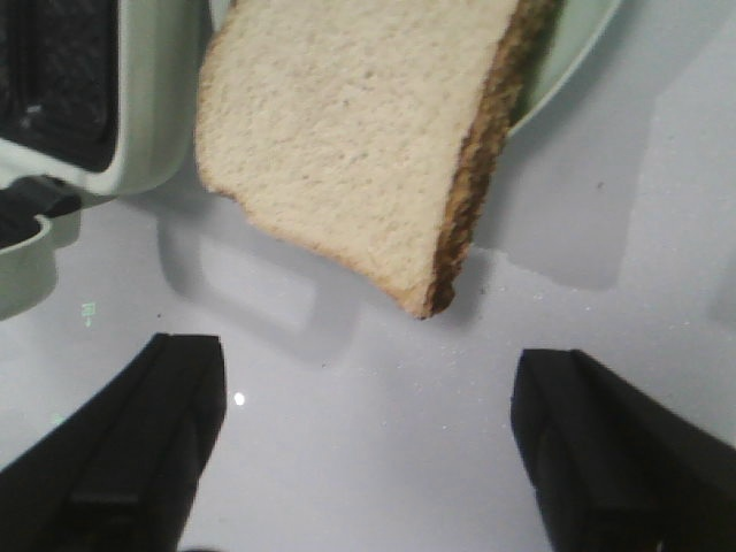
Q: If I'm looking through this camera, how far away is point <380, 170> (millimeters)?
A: around 173 mm
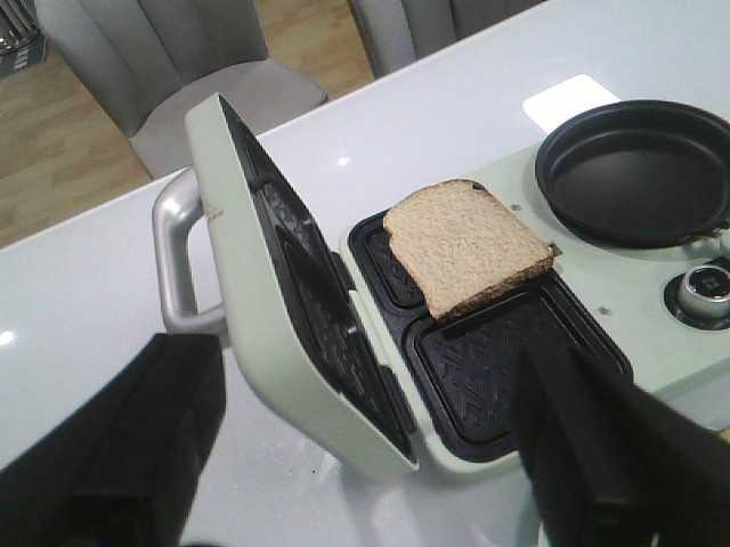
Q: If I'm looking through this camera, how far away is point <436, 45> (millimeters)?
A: around 1272 mm
